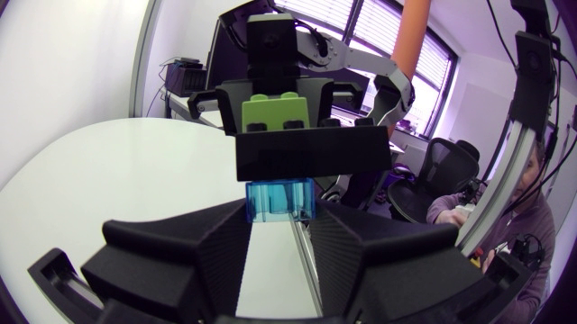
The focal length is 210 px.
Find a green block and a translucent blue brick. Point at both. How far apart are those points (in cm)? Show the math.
Green block: pixel (271, 112), depth ≈ 9.4 cm
Translucent blue brick: pixel (279, 198), depth ≈ 9.3 cm
Offset across the image ≈ 4.0 cm
Depth offset = 9.4 - 9.3 = 0.1 cm
Distance = √(offset across the image² + depth offset²) = √(4.0² + 0.1²) = 4.0 cm
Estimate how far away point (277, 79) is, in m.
0.17
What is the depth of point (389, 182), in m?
2.23
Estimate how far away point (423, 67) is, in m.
2.46
